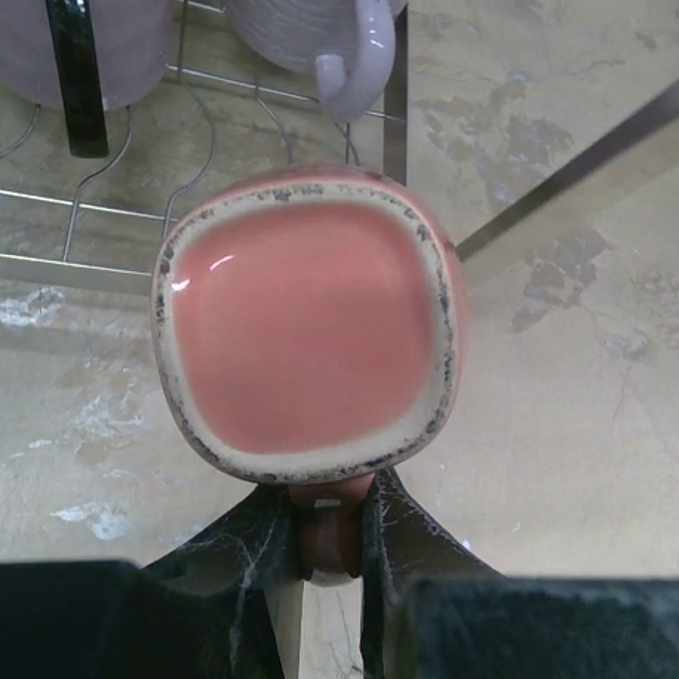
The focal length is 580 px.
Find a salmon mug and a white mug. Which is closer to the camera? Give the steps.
Salmon mug: pixel (310, 304), depth ≈ 8.4 cm
White mug: pixel (337, 40), depth ≈ 27.1 cm
Comparison: 8.4 < 27.1
Closer: salmon mug
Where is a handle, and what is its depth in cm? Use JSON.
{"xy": [350, 95], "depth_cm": 26.1}
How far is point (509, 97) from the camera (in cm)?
42.2
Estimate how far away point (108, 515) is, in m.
0.272
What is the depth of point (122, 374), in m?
0.287
